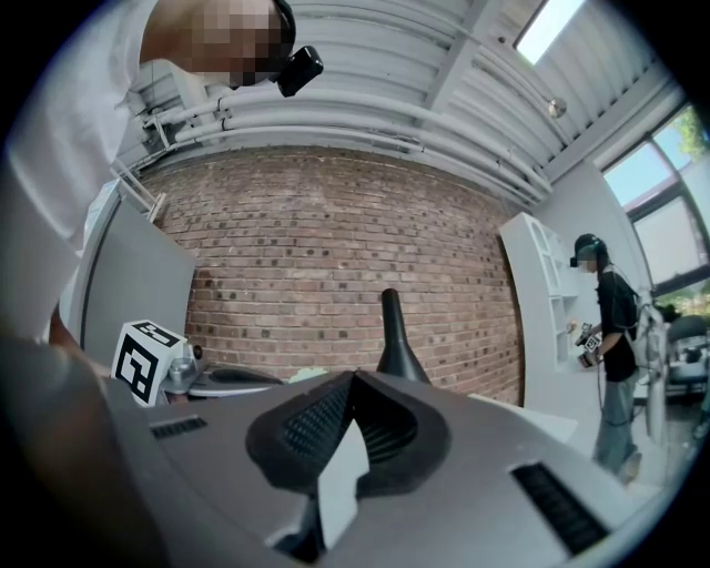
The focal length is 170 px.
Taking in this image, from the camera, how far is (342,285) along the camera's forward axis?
823 millimetres

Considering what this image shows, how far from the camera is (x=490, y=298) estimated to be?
0.98m

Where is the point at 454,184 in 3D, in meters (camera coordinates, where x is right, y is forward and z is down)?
(0.881, 1.233, -0.909)

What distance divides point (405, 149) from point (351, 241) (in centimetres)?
109.8

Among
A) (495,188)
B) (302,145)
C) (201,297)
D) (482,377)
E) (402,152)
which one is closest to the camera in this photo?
(201,297)

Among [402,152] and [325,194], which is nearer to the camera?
[325,194]

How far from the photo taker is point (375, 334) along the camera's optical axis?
79.2 cm

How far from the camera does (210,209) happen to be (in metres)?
0.80

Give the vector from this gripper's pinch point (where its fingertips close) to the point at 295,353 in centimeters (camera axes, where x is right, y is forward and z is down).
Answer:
(-26.2, 59.8, 24.9)

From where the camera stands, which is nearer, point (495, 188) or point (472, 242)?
point (472, 242)

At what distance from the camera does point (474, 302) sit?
94.7 cm

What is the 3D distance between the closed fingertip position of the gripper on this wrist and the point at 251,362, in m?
0.78

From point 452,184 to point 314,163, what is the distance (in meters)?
1.16

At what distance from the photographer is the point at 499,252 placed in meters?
1.12

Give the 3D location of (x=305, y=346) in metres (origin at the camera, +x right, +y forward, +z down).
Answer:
(-0.225, 0.720, 0.273)

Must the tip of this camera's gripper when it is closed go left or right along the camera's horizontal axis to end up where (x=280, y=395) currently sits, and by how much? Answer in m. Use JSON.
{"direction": "left", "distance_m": 0.032}

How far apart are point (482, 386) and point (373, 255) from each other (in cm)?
106.8

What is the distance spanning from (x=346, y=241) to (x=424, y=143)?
112.7 cm

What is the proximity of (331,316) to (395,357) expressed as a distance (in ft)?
1.68

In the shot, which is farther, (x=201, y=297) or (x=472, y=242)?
(x=472, y=242)

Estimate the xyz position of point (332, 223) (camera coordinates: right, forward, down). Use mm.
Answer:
(-129, 901, -354)

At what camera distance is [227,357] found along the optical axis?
636mm

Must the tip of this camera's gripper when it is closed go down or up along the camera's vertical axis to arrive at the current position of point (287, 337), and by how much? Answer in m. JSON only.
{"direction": "down", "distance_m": 0.180}

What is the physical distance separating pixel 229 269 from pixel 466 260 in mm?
1437

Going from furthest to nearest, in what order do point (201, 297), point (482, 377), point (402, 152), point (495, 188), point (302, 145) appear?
1. point (495, 188)
2. point (402, 152)
3. point (302, 145)
4. point (482, 377)
5. point (201, 297)

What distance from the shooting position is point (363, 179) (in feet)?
3.40

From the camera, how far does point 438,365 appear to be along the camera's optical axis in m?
0.81
